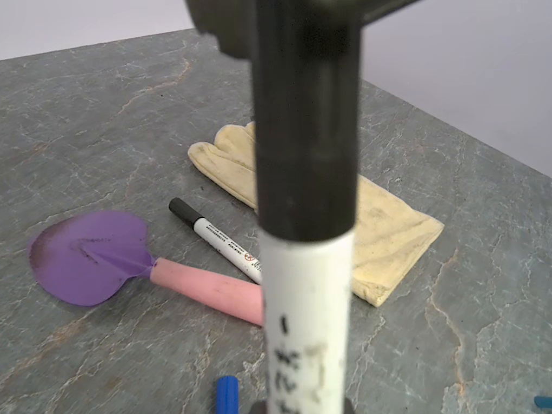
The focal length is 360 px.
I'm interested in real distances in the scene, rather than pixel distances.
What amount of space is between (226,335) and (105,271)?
9.3 centimetres

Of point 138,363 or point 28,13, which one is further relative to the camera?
point 28,13

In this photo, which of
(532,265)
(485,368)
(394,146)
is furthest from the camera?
(394,146)

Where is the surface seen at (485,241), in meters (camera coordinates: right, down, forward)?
(0.213, 0.033, 0.358)

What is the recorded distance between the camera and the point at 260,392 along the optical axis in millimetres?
232

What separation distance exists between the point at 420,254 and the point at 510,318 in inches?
3.36

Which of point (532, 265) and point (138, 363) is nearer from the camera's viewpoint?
point (138, 363)

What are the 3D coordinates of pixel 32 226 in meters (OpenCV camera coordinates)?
(-0.197, 0.015, 0.307)

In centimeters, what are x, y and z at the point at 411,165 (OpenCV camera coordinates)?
(16.7, -4.7, 43.9)

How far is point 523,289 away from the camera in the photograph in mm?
318

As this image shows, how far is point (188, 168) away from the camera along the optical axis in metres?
0.384

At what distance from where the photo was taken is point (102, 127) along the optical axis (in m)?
0.416

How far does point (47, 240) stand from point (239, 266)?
0.146 m

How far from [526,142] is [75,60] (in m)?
0.648

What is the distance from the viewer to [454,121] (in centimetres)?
57.0

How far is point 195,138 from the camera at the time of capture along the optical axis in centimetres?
42.4

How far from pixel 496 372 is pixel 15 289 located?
350mm

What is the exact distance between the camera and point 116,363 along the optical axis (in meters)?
0.235

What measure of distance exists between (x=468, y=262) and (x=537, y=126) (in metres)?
0.294

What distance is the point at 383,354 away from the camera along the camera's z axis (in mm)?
259

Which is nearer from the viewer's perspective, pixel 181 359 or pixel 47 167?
pixel 181 359

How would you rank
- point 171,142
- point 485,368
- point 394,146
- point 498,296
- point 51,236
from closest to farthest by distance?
point 485,368
point 51,236
point 498,296
point 171,142
point 394,146

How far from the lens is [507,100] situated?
512mm
